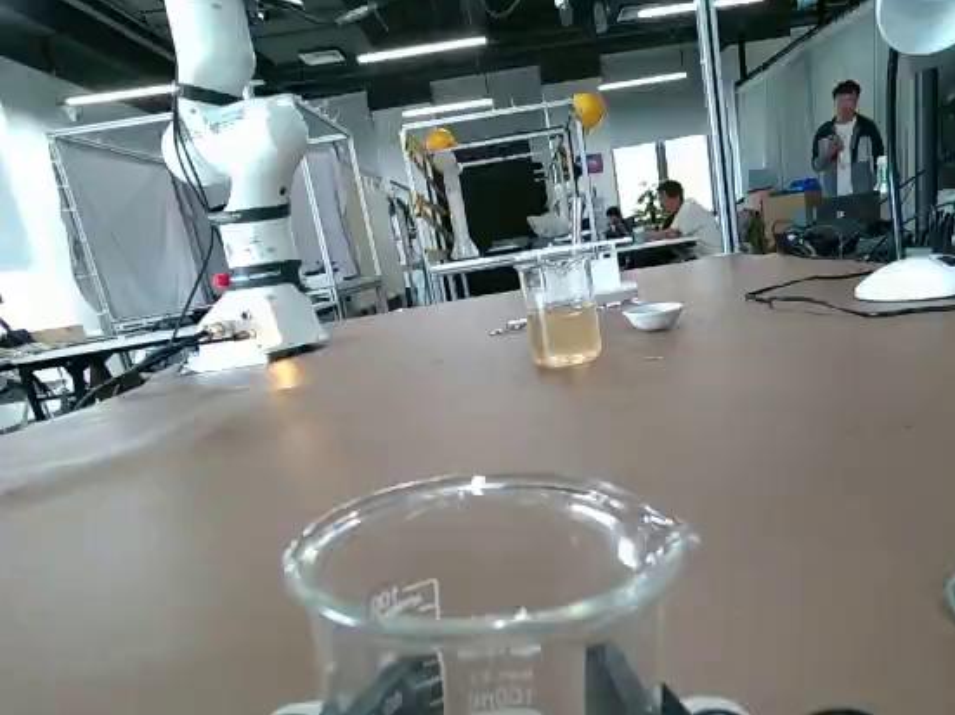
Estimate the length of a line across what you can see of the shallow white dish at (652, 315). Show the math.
Physical size ≈ 5.6 cm
Edges: (628, 319), (678, 315)
Size in the image = √((678 - 628)² + (319 - 315)²) = 50 px
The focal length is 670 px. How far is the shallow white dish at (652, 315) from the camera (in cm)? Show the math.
Depth = focal length × physical size / size in the image = 670 × 5.6 / 50 = 75.0 cm
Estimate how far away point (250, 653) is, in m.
0.231
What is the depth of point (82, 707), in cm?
21.5
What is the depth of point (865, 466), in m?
0.306
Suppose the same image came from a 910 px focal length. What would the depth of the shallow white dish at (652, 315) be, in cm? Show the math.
Depth = focal length × physical size / size in the image = 910 × 5.6 / 50 = 101.9 cm
